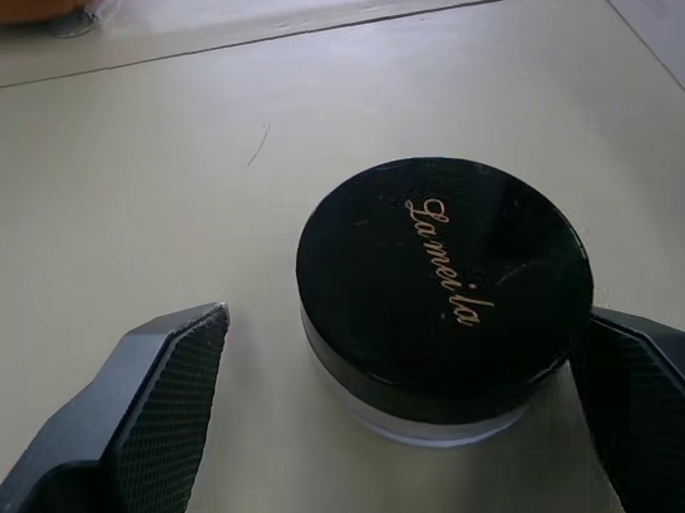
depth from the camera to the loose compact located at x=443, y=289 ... 7.9 centimeters
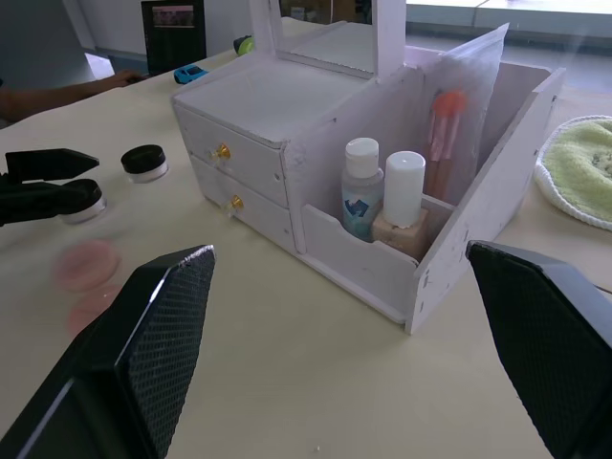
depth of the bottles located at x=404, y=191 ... 23.9 centimeters
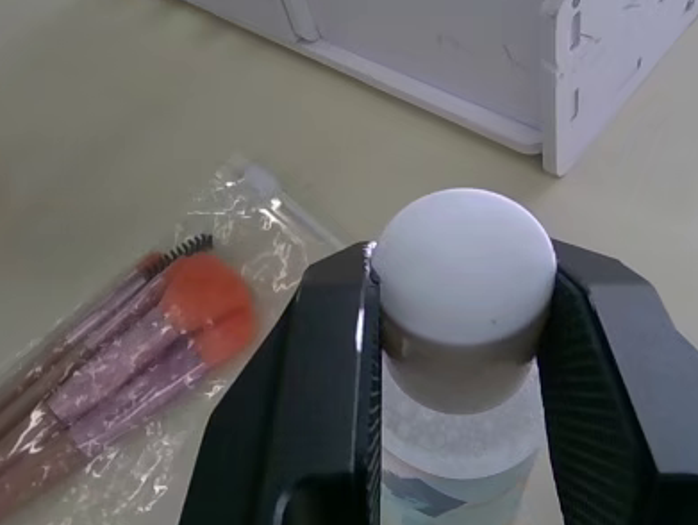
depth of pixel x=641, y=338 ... 6.9 centimeters
